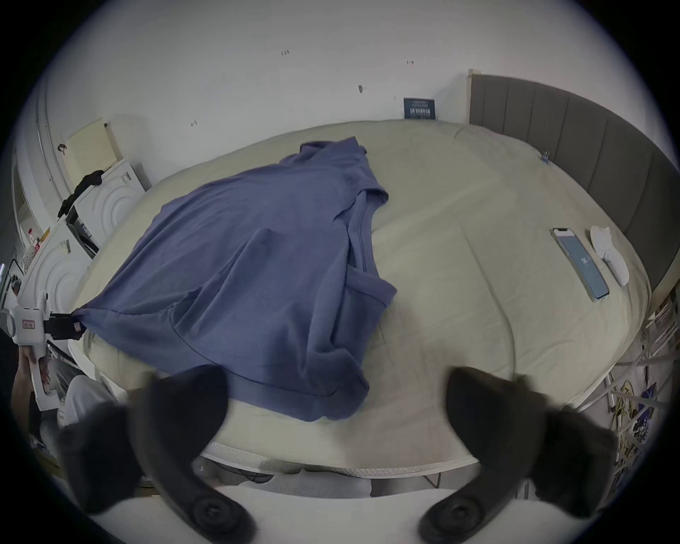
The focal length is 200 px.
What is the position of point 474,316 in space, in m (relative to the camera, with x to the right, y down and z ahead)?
(0.124, 0.040, 0.158)

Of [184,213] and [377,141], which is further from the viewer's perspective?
[377,141]

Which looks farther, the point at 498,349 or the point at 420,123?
the point at 420,123

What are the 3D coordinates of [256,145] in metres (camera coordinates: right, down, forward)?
(-0.406, -0.616, 0.794)

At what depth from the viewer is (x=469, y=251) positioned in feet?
0.67

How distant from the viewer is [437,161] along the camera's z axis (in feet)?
1.18

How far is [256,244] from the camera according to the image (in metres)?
0.26

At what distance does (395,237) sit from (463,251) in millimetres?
82

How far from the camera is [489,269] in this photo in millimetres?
185

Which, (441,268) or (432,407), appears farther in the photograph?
(441,268)

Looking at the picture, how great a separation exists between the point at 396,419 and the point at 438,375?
47 mm

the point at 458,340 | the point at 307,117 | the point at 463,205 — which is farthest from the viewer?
the point at 307,117

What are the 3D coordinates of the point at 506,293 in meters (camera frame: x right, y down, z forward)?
(0.175, 0.022, 0.164)

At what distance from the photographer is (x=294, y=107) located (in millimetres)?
803

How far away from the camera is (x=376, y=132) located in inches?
22.27

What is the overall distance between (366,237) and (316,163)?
0.870 feet

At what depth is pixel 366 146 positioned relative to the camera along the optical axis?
46.0 centimetres

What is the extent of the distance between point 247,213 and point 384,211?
0.23 metres

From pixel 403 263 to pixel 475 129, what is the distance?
863mm

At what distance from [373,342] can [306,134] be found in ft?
2.83

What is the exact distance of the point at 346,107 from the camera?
0.81m

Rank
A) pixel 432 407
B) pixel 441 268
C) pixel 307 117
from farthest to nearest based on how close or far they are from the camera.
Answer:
pixel 307 117 > pixel 441 268 > pixel 432 407

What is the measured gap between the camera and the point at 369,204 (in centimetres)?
27.5
